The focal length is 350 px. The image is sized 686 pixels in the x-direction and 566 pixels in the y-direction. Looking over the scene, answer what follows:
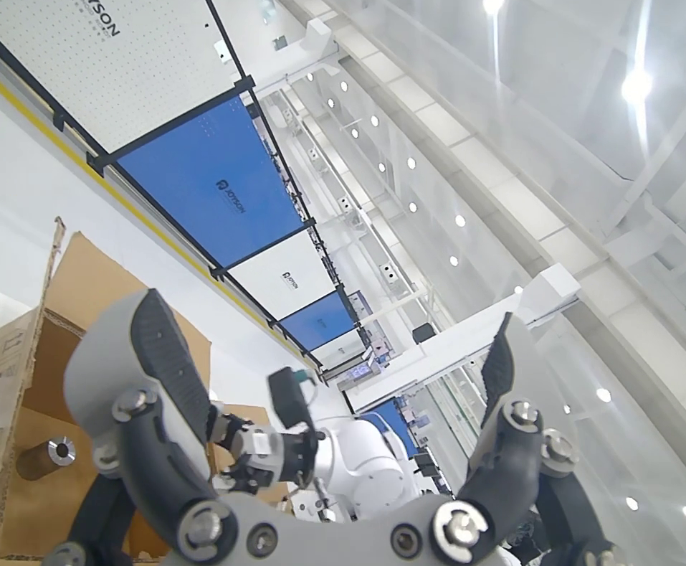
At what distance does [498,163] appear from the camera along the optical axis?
244.09 inches

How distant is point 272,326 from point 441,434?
475.6 cm

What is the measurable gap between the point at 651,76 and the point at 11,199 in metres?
5.696

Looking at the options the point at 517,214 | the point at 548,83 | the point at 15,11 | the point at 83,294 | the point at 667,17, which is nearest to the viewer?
the point at 83,294

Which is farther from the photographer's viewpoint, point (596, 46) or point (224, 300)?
point (596, 46)

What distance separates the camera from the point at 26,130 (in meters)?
1.666

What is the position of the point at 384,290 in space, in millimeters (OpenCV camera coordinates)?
(971, 183, 7992)

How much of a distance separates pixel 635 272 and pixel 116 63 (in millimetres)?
6363

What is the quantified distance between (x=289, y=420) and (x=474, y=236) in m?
7.171

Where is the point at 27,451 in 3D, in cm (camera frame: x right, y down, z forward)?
(-38.5, 20.4, 37.6)

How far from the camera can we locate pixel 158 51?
1.907 meters

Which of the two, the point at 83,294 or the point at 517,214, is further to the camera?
the point at 517,214

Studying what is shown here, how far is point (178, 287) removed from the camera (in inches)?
98.39

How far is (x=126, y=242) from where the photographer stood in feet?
6.874

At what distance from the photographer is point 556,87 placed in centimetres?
484.2

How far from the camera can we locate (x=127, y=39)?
1800 millimetres

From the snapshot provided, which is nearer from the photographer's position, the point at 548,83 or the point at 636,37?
the point at 636,37

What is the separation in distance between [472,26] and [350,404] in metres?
6.806

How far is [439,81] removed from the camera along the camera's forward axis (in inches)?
263.35

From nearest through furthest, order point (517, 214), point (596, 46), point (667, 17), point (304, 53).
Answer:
point (667, 17) → point (596, 46) → point (517, 214) → point (304, 53)

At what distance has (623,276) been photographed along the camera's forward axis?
509.1cm

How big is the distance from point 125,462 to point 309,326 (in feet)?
16.410

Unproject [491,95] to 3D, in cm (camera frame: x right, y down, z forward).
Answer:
(247.9, -315.4, 582.9)
